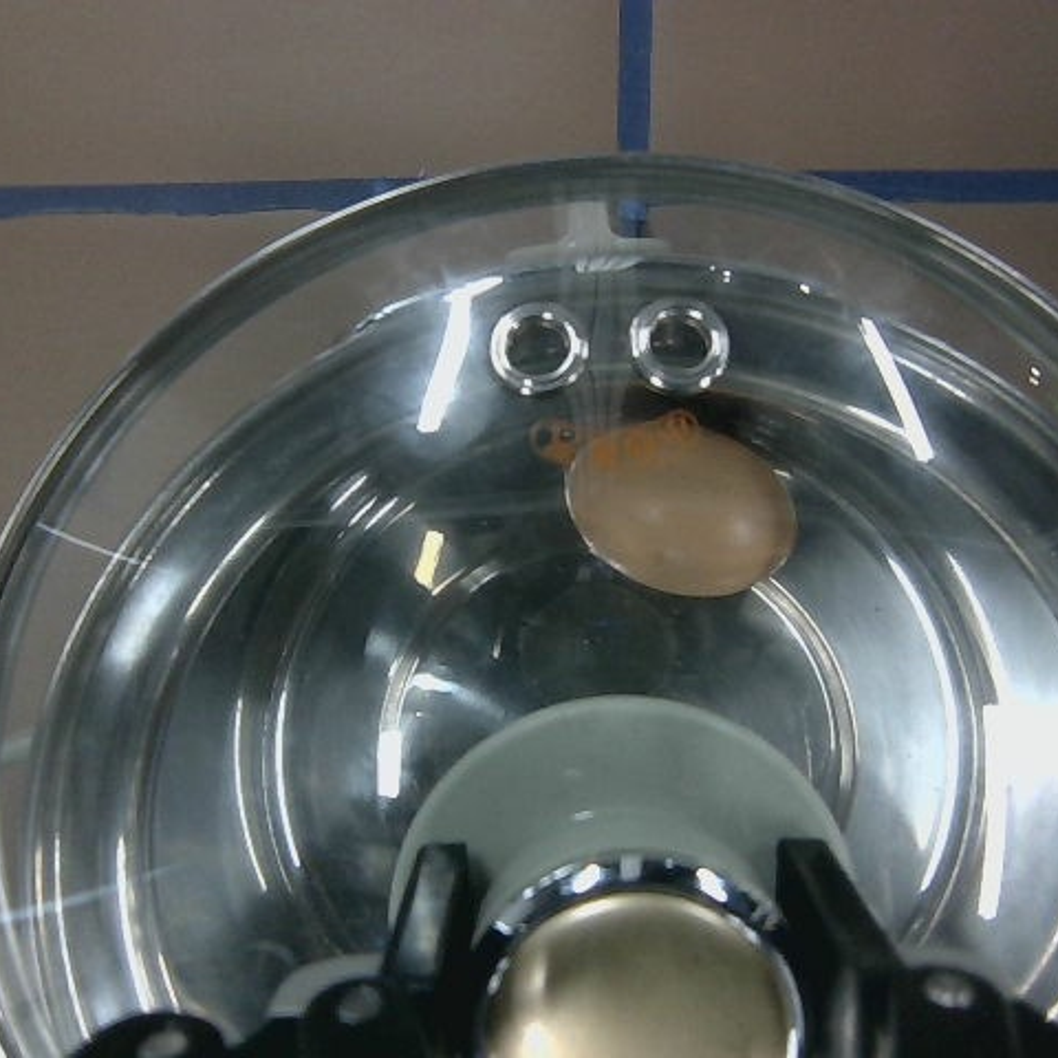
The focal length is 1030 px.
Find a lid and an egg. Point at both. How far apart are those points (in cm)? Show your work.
Lid: at (527, 439), depth ~ 23.8 cm
Egg: at (668, 497), depth ~ 25.0 cm
Offset across the image ~ 3.7 cm
Depth offset = 25.0 - 23.8 = 1.2 cm
Distance = sqrt(offset across the image**2 + depth offset**2) = sqrt(3.7**2 + 1.2**2) = 3.9 cm
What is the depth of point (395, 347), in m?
0.202
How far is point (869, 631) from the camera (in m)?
0.266
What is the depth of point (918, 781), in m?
0.270
